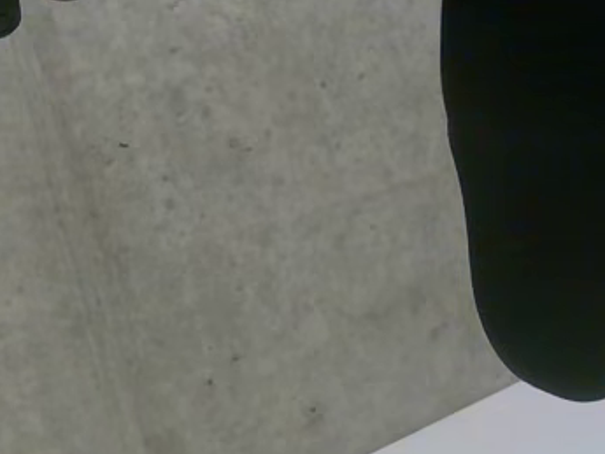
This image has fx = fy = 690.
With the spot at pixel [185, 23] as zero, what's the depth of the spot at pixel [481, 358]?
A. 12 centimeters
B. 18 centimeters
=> B
